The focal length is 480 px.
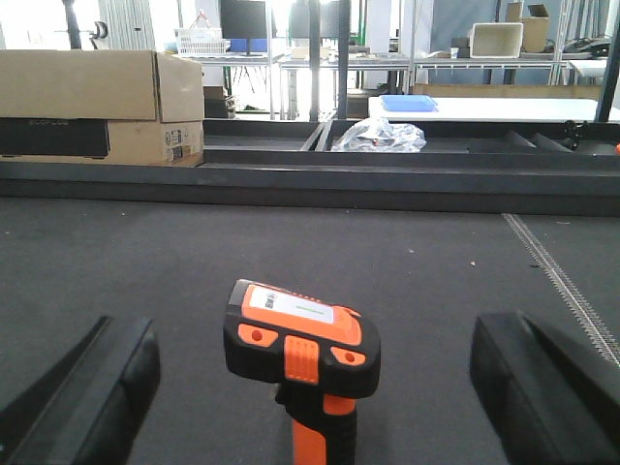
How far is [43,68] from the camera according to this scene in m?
0.942

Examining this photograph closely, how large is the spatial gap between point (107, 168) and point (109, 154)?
38 millimetres

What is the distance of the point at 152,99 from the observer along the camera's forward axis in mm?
944

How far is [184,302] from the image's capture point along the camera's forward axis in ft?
2.114

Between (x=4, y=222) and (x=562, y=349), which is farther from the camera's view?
(x=4, y=222)

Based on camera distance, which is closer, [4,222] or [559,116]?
[4,222]

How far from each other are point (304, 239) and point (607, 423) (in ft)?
2.442

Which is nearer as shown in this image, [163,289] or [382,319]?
[382,319]

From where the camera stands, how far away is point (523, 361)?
91mm

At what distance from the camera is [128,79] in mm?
930

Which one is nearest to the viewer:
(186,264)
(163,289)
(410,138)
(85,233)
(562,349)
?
(562,349)

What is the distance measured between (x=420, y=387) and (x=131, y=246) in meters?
0.539

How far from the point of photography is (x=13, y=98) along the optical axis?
969mm

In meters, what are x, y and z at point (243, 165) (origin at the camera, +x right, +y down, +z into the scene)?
(-0.169, -0.137, 1.244)

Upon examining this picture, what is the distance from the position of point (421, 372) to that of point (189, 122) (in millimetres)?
839

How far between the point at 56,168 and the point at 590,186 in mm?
1047

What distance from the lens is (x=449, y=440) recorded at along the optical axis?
0.429 m

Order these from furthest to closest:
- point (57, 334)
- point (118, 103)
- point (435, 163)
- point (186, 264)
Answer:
1. point (435, 163)
2. point (118, 103)
3. point (186, 264)
4. point (57, 334)

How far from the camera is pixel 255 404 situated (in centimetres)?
47.0

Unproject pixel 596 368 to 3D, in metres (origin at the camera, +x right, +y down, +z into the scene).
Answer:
(0.051, 0.027, 0.084)

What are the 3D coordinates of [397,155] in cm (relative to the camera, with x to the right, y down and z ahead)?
(21.9, -15.1, 115.7)

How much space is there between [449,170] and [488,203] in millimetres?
257

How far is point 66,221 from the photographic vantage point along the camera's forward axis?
917 mm
